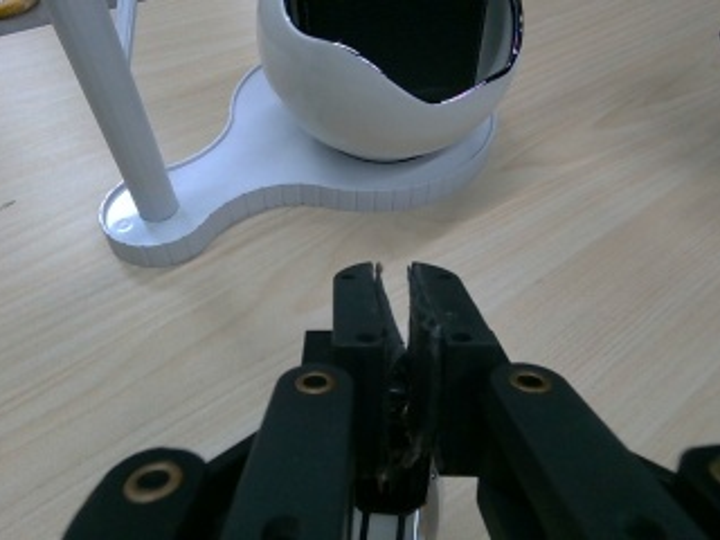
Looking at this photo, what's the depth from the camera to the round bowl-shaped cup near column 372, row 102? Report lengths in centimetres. It's roughly 21.3 centimetres from the lens.
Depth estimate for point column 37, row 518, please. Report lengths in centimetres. Close to 16.8 centimetres.
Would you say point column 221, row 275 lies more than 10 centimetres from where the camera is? yes
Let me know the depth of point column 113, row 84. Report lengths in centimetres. 18.7 centimetres or so.
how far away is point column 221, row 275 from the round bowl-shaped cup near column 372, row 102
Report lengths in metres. Roughly 0.109 metres.
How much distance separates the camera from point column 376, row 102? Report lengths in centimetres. Around 21.3 centimetres.
